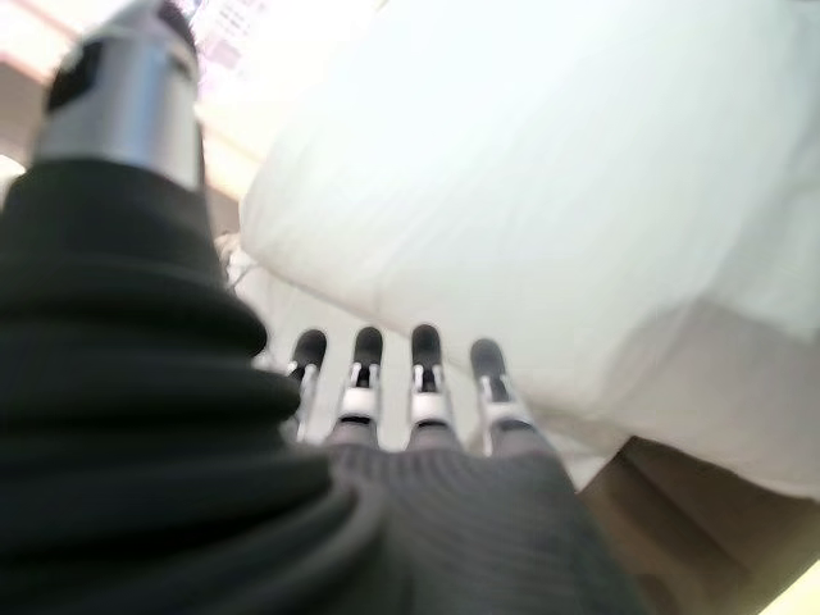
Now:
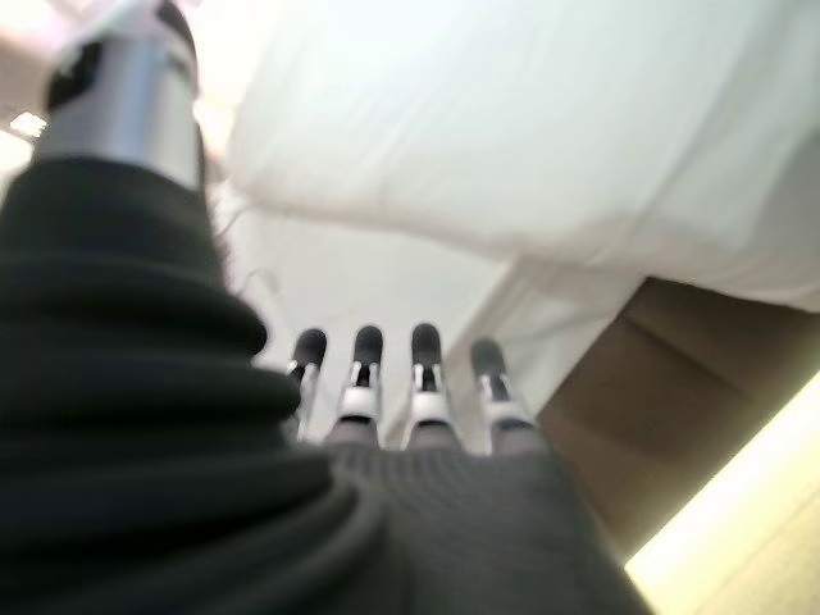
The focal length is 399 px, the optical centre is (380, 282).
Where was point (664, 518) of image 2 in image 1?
out of view
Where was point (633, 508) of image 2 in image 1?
out of view
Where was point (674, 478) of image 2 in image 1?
out of view
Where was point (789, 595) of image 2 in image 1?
out of view
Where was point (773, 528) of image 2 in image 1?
out of view
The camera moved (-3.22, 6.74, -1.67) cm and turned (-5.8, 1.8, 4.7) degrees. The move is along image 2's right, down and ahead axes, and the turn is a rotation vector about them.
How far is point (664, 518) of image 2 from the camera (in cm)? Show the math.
Same point in image 1: out of view, so can't triangulate
Depth by eye ≈ 42.2 cm
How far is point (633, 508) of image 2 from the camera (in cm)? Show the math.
Same point in image 1: out of view, so can't triangulate
Depth by eye ≈ 43.0 cm
